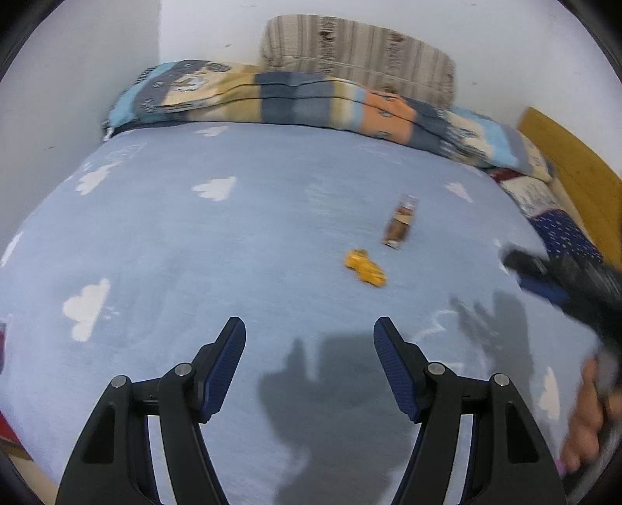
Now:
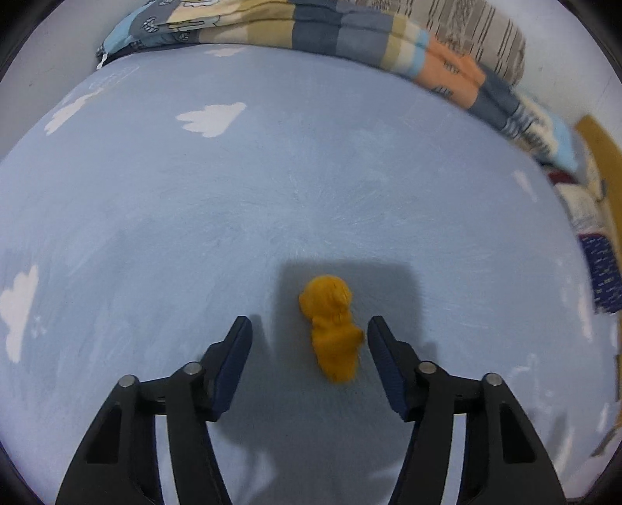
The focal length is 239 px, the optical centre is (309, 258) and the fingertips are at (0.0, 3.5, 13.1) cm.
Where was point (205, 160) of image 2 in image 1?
[218, 214]
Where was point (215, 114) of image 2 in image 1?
[218, 185]
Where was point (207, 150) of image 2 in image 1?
[217, 209]
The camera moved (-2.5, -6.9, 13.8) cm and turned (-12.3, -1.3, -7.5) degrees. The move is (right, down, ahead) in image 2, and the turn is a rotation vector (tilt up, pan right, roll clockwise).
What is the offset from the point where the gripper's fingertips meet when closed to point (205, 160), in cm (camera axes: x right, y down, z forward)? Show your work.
Match in image 1: (218, 214)
Lens distortion: too large to triangulate
Depth by eye ≈ 18.1 cm
Right of the camera ≈ -9.1 cm
Down from the camera ≈ -8.6 cm
Offset = (right, down, depth) - fingertips = (-9.1, -8.6, 18.1) - (0.0, 3.5, 13.1) = (-9.1, -12.1, 5.0) cm
If I closed now, would that point be between the fingertips? no
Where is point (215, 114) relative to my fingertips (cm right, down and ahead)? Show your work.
Match in image 1: (218, 185)
Lens distortion: too large to triangulate
Depth by eye ≈ 21.6 cm
Right of the camera ≈ -10.6 cm
Down from the camera ≈ -16.1 cm
Offset = (right, down, depth) - fingertips = (-10.6, -16.1, 21.6) - (0.0, 3.5, 13.1) = (-10.6, -19.6, 8.5) cm
If I closed now, would that point be between the fingertips? no
